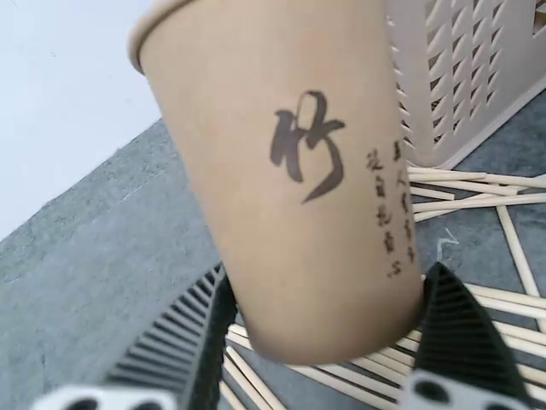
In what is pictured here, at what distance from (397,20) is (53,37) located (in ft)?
1.172

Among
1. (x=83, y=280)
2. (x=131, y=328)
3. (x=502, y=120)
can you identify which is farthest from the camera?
(x=83, y=280)

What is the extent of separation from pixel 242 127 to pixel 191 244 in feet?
0.918

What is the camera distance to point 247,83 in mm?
74

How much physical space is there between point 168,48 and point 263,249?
0.047 m

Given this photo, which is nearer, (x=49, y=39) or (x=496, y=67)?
(x=496, y=67)

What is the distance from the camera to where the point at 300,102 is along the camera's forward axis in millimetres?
74

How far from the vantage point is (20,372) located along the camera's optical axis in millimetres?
333

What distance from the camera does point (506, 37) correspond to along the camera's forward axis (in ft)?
0.770

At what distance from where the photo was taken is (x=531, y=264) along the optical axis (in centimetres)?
22.8

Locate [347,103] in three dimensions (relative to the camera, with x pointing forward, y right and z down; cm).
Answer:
(7.6, 1.5, -2.0)

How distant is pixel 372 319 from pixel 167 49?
74mm

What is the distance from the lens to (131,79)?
0.456 meters

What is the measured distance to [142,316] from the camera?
1.043 ft

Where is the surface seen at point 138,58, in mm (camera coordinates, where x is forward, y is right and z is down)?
(91, -31, -35)

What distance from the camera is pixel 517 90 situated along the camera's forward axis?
0.271 m

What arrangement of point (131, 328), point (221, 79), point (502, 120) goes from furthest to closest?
point (131, 328) → point (502, 120) → point (221, 79)

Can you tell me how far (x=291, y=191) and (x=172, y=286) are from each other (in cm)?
27.0

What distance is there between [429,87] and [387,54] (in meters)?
0.161

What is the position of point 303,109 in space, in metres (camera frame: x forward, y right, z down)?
(0.075, 0.006, -0.019)

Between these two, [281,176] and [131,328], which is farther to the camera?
[131,328]

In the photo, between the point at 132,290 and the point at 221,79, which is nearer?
the point at 221,79

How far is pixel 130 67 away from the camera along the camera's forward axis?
0.448 metres
